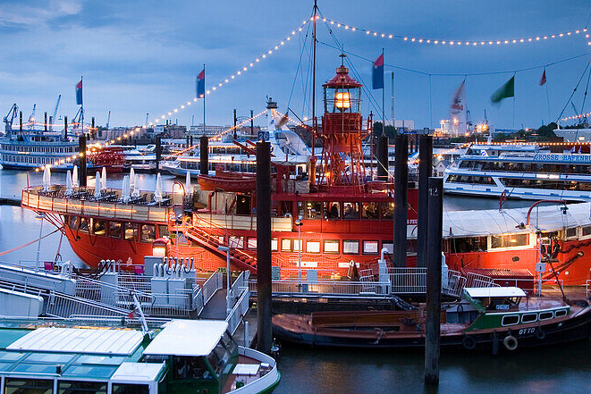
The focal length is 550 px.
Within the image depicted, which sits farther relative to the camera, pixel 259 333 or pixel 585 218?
pixel 585 218

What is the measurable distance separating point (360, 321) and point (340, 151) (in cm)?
1142

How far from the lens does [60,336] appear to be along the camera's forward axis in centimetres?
1529

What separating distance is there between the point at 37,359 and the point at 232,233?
13.6m

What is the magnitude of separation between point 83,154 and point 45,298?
126 ft

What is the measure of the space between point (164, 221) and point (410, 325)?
12.6 meters

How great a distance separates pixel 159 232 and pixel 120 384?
48.6ft

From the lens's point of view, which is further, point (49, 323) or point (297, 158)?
point (297, 158)

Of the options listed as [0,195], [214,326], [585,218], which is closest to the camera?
[214,326]

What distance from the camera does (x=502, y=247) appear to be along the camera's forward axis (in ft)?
91.0

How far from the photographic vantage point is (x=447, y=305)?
71.1 ft

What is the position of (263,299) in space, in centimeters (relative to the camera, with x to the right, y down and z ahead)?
(-107, 338, 1854)

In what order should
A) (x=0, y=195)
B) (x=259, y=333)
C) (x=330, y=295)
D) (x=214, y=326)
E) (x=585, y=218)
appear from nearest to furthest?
(x=214, y=326), (x=259, y=333), (x=330, y=295), (x=585, y=218), (x=0, y=195)

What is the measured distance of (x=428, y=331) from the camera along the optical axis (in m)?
17.3

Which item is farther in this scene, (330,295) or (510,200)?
(510,200)

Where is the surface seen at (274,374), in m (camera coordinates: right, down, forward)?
(-0.56, 4.81, 15.40)

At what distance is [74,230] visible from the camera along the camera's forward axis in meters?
29.8

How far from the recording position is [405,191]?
23992mm

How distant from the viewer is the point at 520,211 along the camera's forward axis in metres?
31.5

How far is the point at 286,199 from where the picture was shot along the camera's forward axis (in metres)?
26.9

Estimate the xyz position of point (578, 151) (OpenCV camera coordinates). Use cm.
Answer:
(3912, -639, 7533)

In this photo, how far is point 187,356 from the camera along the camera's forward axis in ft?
45.7

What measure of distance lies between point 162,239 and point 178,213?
187cm
